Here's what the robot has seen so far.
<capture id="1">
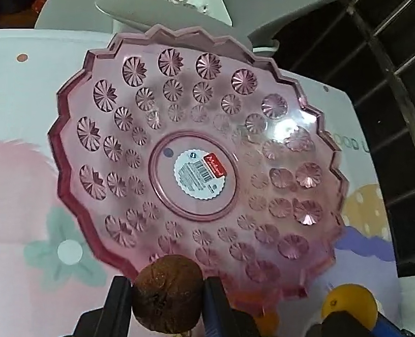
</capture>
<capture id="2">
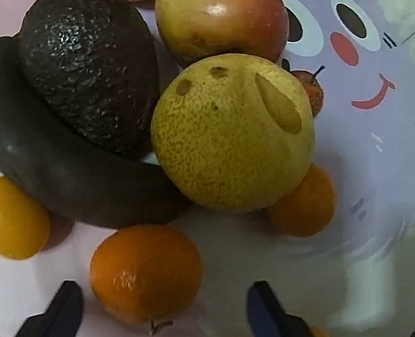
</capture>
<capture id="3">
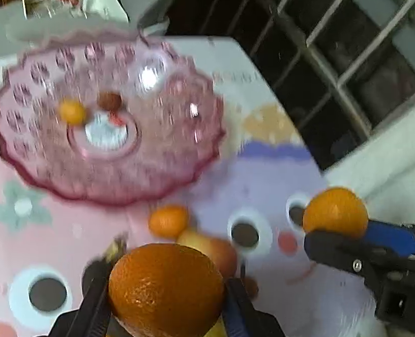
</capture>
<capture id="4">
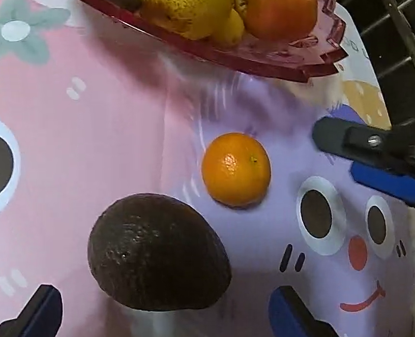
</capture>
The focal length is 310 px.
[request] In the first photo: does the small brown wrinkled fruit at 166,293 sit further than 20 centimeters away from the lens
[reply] No.
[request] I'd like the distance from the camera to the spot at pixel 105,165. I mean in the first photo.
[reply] Close to 25.1 centimeters.
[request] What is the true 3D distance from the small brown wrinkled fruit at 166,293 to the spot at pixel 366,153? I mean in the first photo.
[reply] About 46.4 centimeters apart.
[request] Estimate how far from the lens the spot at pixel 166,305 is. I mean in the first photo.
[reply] About 10.7 centimeters from the camera.
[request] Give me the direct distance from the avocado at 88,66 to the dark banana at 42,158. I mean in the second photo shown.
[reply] I get 3.8 centimeters.
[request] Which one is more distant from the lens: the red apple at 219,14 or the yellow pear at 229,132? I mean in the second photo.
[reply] Probably the red apple.
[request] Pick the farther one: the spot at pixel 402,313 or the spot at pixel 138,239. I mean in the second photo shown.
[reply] The spot at pixel 402,313 is the farther one.
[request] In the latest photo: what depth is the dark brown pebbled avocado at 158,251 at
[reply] It's roughly 12.3 centimeters from the lens.
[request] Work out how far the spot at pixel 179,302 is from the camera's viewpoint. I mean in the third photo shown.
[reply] I'd estimate 9.7 centimeters.
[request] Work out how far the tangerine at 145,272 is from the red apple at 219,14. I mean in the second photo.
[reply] approx 11.0 centimeters
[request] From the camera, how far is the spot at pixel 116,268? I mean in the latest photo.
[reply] Depth: 12.0 centimeters.
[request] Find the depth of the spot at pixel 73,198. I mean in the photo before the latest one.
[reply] I'd say 26.8 centimeters.
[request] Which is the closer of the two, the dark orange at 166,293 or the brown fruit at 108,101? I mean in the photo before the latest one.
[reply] Going with the dark orange.
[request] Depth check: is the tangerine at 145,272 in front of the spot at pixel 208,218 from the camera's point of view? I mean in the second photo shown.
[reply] Yes.
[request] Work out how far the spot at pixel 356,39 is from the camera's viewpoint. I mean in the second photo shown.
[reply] That's 25.4 centimeters.
